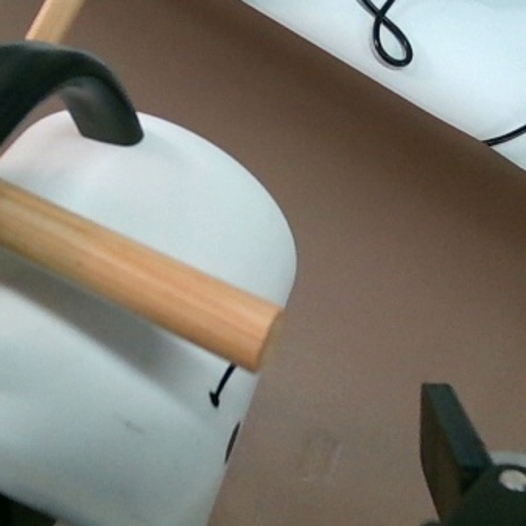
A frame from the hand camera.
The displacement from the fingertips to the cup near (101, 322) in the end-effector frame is 2.5 centimetres left, 3.9 centimetres up and 4.9 centimetres back.
